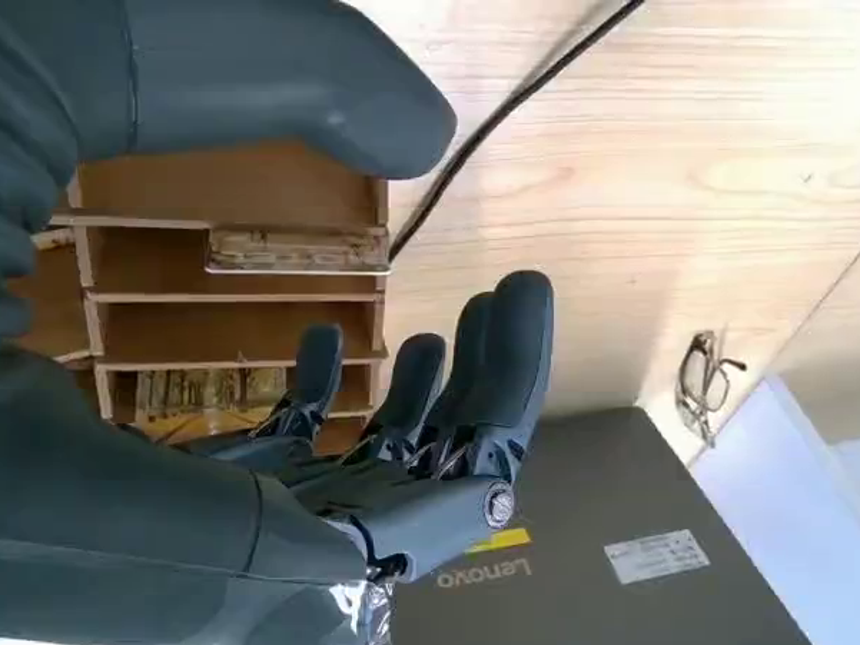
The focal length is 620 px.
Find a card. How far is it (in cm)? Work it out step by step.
Location: (296, 253)
Endpoints: (208, 249), (385, 252)
Span in pixels = sqrt((385 - 208)**2 + (252 - 249)**2) = 177 px
Physical span ~ 5.6 cm
Distance = focal length * physical span / span in pixels = 620 * 5.6 / 177 = 19.6 cm
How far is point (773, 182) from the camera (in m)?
0.366
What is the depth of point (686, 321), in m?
0.461
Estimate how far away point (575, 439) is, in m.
0.493
